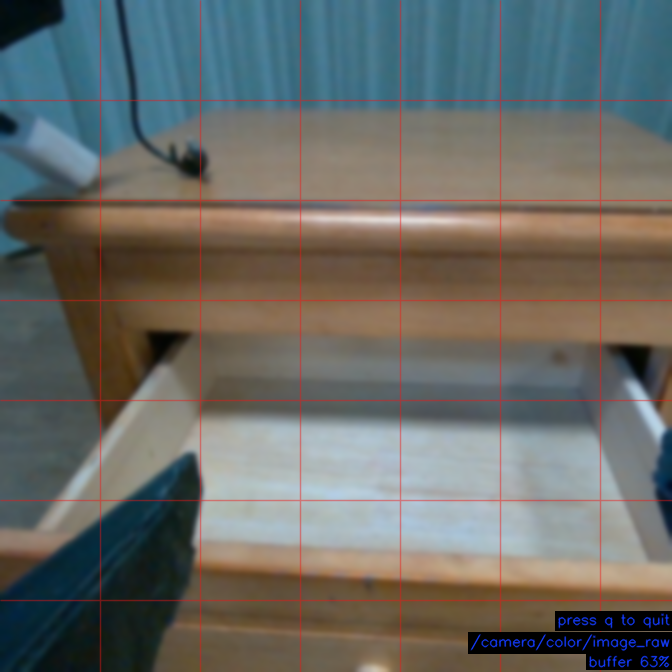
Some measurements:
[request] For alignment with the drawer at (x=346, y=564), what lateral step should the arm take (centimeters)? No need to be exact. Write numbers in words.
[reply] Two centimetres to the left
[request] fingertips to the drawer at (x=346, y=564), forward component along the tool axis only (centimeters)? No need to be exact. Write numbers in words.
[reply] Eight centimetres
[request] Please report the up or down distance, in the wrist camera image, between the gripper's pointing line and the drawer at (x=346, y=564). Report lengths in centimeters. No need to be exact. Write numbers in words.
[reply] Twelve centimetres down
